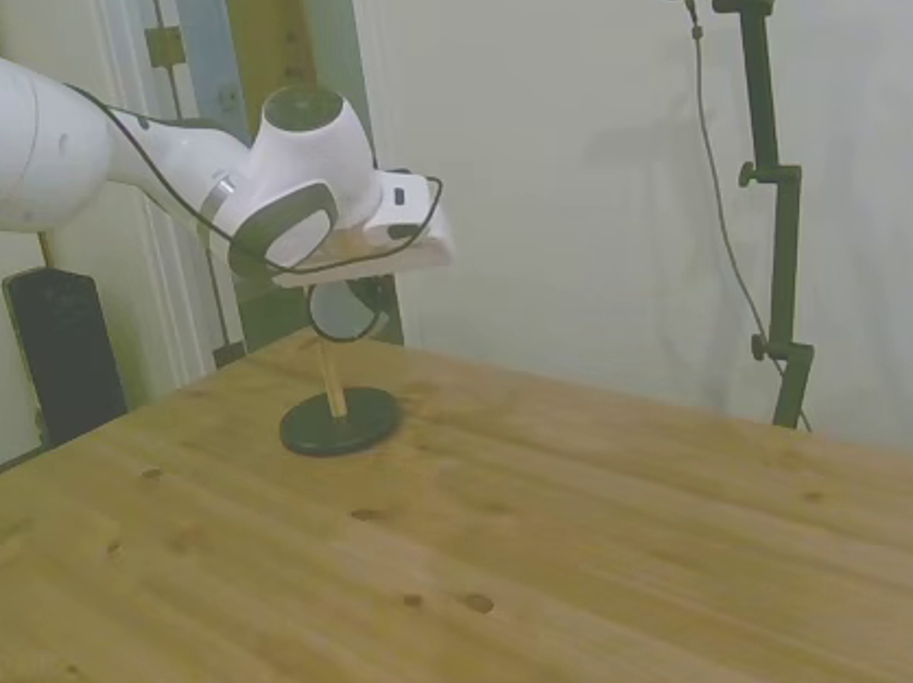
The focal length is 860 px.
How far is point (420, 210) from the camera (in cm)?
84.6
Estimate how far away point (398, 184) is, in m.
0.864
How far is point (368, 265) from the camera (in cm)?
91.6
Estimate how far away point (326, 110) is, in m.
0.735
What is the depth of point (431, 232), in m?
0.866
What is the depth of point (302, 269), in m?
0.914
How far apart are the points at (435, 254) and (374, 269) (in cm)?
7.0
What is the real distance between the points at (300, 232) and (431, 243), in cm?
18.5
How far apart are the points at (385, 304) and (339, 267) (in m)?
0.101
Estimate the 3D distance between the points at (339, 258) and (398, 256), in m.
0.062
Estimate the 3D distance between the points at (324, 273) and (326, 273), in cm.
0.2
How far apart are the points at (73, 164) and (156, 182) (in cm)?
22.0
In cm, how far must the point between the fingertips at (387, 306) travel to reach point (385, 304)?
2.6
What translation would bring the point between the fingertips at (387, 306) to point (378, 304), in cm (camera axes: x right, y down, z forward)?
-0.9, -0.5, -2.7
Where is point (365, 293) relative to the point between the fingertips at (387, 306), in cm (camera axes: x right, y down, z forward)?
-2.2, -1.9, -4.7
